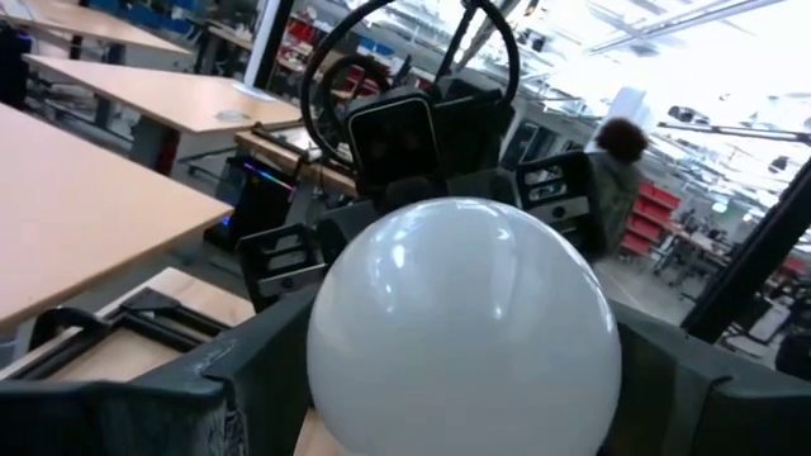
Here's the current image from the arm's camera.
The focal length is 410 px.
Do you know how far the fingertips are from the lightbulb @ (463, 341)? A rough figure will do. Tell me briefly.

Distance from the fingertips to the lightbulb @ (463, 341): 0.04 metres.

